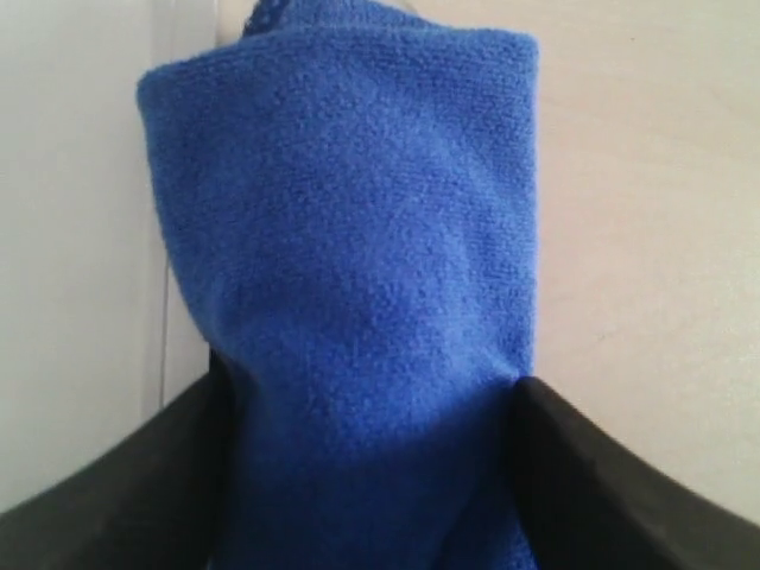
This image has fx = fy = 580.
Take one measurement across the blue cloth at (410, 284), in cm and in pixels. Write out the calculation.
Actual size ≈ 7.2 cm
Endpoints: (179, 284), (536, 284)
Size in the image = 536 - 179 = 357 px
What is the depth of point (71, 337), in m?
0.131
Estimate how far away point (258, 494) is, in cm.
10.0
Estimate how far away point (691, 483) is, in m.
0.159
